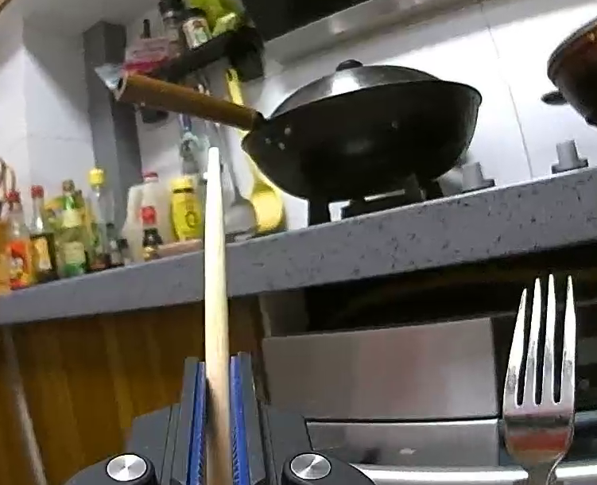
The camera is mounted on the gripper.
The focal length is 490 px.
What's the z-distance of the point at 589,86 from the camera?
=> 47.4 cm
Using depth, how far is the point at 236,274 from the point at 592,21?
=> 46.1 cm
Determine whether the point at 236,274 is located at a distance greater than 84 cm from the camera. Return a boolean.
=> false
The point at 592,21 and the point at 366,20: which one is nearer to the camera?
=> the point at 592,21
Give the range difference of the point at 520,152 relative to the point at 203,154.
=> -29.0 cm
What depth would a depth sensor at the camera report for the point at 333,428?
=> 38.8 cm
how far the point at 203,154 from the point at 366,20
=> 47.5 cm
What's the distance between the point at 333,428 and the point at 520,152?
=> 64.0 cm
